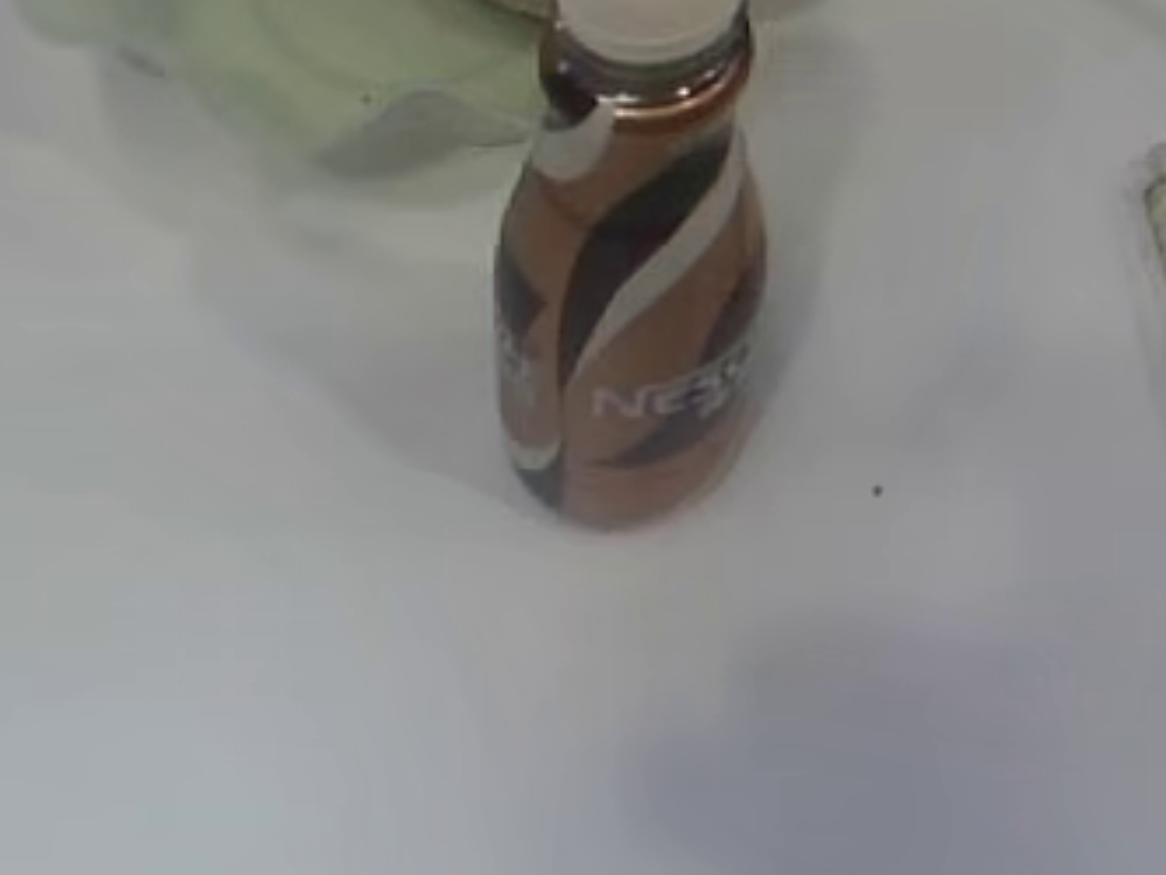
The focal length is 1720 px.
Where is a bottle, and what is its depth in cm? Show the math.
Pixel: (632, 250)
Edges: (505, 218), (761, 218)
Apparent size = 761 - 505 = 256 px
Actual size ≈ 4.9 cm
Distance from the camera = focal length · actual size / apparent size = 1720 · 4.9 / 256 = 32.9 cm
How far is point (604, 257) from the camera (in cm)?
32.9
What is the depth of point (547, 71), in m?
0.306
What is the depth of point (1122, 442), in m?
0.416
